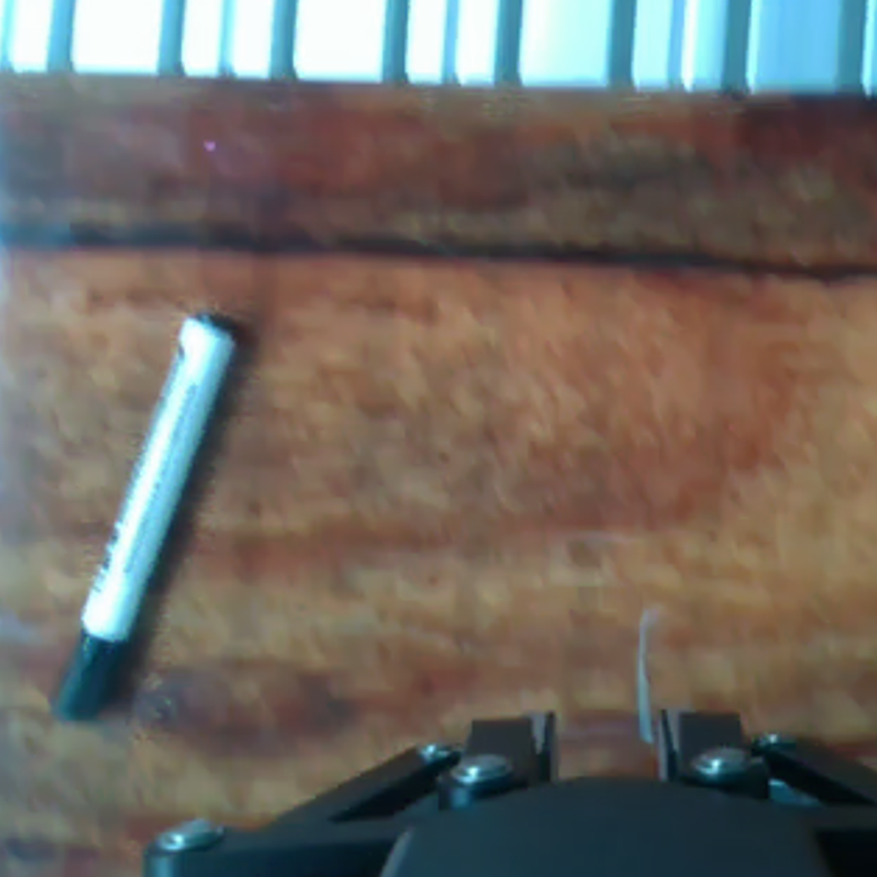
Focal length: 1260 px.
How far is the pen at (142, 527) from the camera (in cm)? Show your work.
Actual span ~ 14.7 cm
Edges: (77, 718), (214, 319)
Apparent span = sqrt((214 - 77)**2 + (718 - 319)**2) = 422 px
Distance from the camera = focal length * actual span / apparent span = 1260 * 14.7 / 422 = 43.9 cm
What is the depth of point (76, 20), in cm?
45.1
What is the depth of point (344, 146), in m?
0.444
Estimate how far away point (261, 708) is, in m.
0.439
